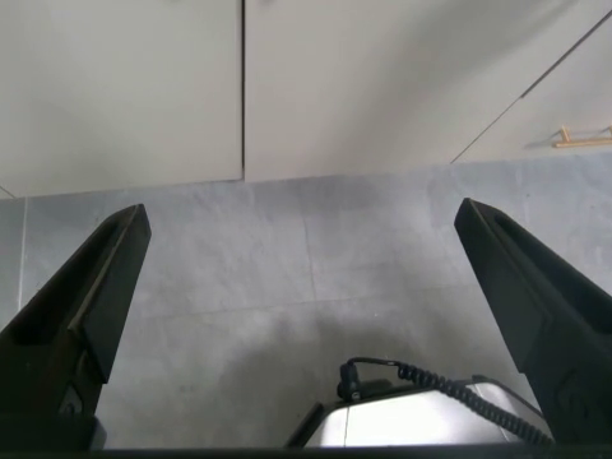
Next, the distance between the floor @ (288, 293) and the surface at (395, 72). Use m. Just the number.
0.444
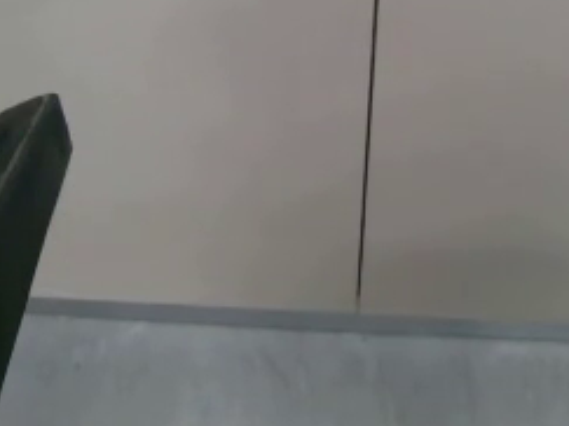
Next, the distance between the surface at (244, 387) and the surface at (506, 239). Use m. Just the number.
0.310
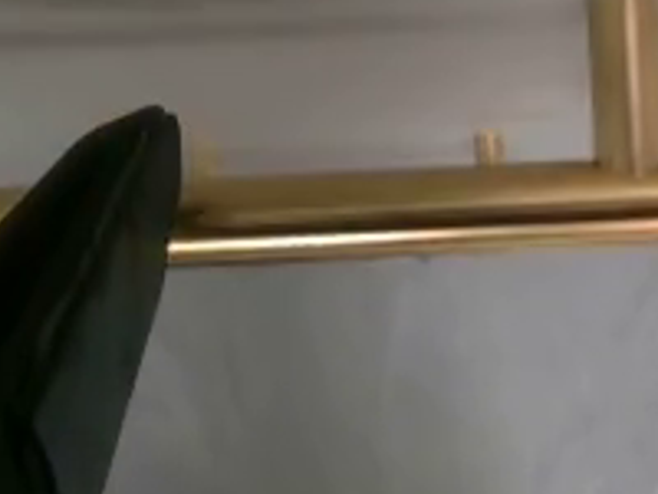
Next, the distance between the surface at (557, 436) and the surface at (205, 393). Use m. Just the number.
0.176
